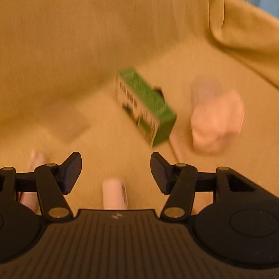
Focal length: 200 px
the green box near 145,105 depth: 25.0 cm
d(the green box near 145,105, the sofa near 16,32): 18.2 cm
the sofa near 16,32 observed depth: 19.6 cm
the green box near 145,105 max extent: 11.9 cm
